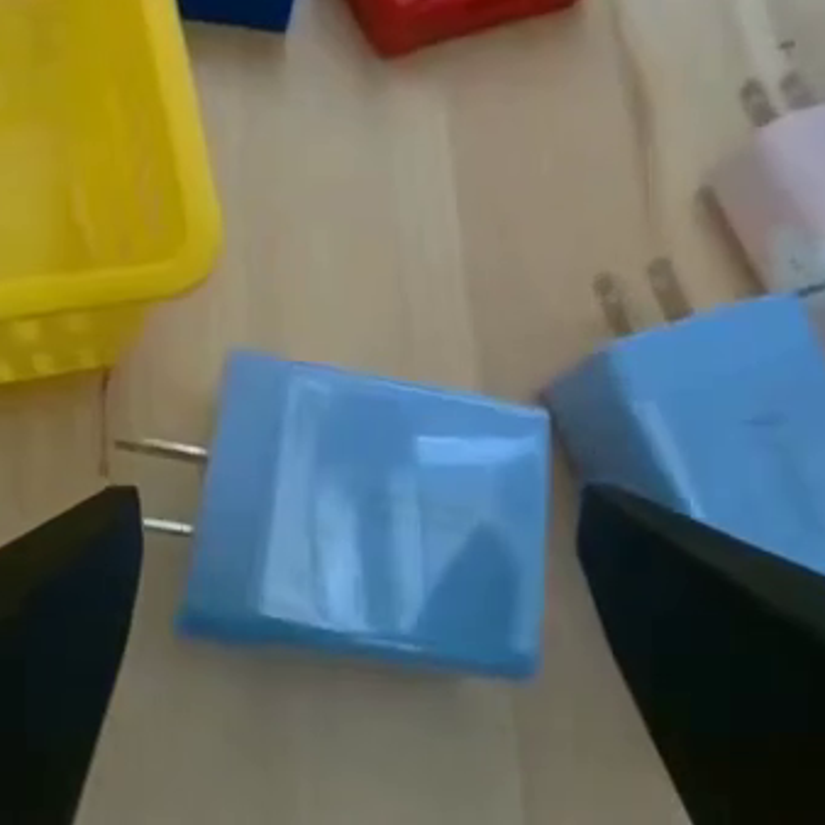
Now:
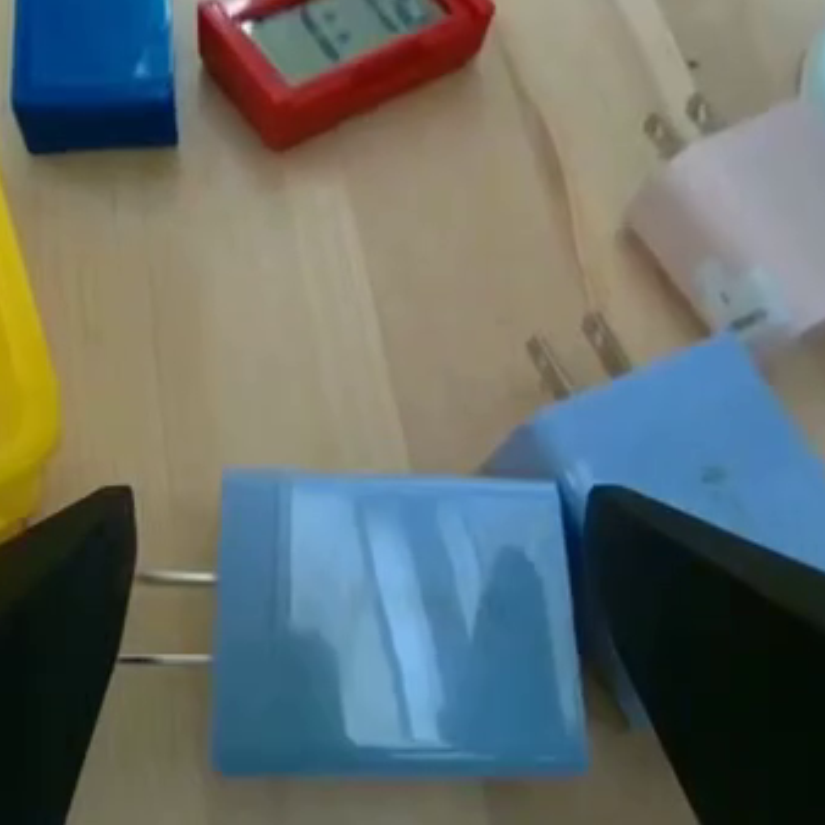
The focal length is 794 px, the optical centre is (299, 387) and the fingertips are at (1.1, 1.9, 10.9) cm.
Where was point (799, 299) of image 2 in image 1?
out of view
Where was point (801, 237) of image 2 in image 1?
out of view
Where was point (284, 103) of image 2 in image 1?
[403, 7]
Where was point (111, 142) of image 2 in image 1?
[222, 15]
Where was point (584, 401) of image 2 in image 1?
[646, 340]
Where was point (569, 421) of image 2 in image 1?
[632, 356]
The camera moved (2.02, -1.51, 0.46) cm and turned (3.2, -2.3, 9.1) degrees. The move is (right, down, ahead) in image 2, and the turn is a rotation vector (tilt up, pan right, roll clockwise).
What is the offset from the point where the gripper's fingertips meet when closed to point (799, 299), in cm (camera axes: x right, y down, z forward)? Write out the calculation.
Match in image 1: out of view, so can't triangulate
Depth by eye ≈ 15.0 cm
Right of the camera ≈ 9.6 cm
Down from the camera ≈ -1.7 cm
Offset = (right, down, depth) − fingertips = (9.6, -1.7, 15.0) − (1.1, 1.9, 10.9) = (8.5, -3.6, 4.1) cm
Between the fingers? no
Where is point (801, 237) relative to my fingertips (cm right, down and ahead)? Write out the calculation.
Match in image 1: out of view, so can't triangulate
Depth by eye ≈ 15.4 cm
Right of the camera ≈ 9.9 cm
Down from the camera ≈ -2.9 cm
Offset = (right, down, depth) − fingertips = (9.9, -2.9, 15.4) − (1.1, 1.9, 10.9) = (8.8, -4.8, 4.5) cm
Between the fingers? no
